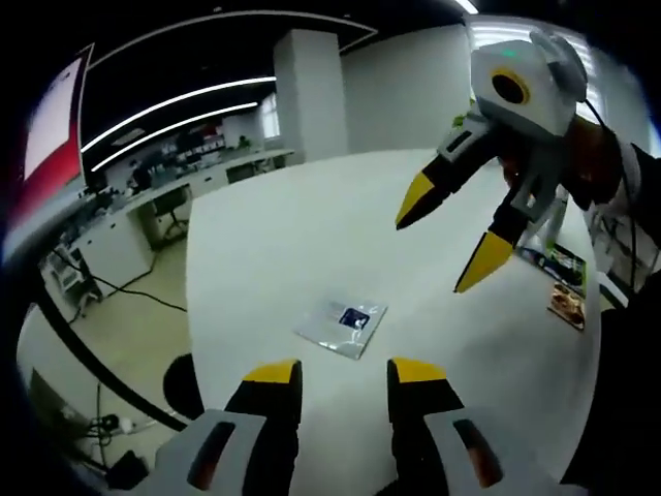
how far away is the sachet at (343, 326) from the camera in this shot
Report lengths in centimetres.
18.6 cm.

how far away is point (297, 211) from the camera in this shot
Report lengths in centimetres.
43.2 cm.

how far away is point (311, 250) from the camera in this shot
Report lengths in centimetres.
29.8 cm.

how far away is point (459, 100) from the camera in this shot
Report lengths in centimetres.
178.4 cm.

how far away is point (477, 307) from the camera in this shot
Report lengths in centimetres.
18.3 cm.

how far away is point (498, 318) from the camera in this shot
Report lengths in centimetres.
16.6 cm.

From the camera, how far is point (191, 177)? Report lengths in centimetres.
171.5 cm.

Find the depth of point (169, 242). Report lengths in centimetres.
227.2 cm.

